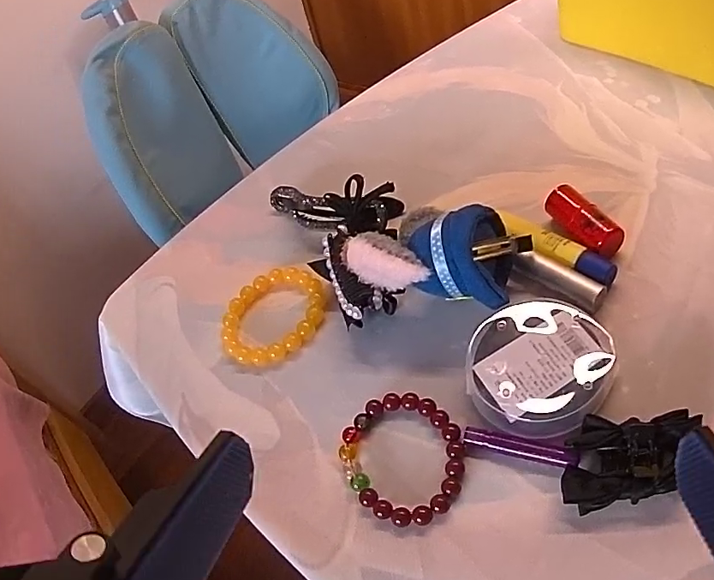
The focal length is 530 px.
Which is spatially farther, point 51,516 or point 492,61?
point 51,516

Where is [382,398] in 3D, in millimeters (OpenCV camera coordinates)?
(13, 58, 280)

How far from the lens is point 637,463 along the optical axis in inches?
7.81

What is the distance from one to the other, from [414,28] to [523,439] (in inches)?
39.24

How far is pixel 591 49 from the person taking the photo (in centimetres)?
47.6

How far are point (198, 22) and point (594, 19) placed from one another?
60.9 cm

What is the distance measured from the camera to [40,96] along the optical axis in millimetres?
872

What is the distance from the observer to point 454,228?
0.267 m

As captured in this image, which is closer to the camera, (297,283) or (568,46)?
(297,283)

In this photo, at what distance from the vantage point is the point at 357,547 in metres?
0.238

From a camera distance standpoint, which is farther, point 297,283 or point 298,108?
point 298,108

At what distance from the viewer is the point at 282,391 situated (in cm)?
31.0

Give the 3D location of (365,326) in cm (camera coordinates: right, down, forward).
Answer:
(0.5, 2.3, 32.4)

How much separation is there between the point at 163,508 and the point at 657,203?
1.156ft

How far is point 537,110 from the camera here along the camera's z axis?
425 mm

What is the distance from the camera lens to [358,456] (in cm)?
27.0

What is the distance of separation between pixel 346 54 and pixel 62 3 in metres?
0.720

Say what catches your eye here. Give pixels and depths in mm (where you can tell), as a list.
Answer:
- black bow clip (627, 457): 204 mm
- yellow bead bracelet (272, 316)
- blue pouch (465, 256): 260 mm
- round clear case (542, 367)
- purple tube (520, 449): 236 mm
- fluffy white hair clip (375, 260): 286 mm
